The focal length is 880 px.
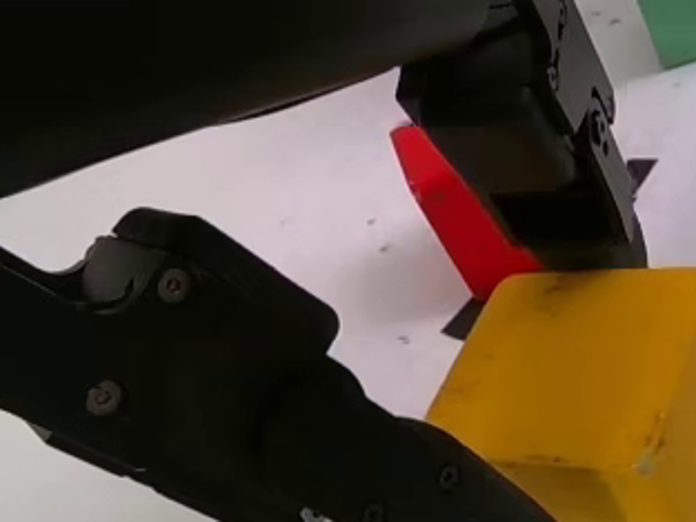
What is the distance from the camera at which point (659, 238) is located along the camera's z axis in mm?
238

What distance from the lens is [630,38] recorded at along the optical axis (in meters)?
0.32

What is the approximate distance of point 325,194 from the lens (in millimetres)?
335

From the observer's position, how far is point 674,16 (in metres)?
0.28
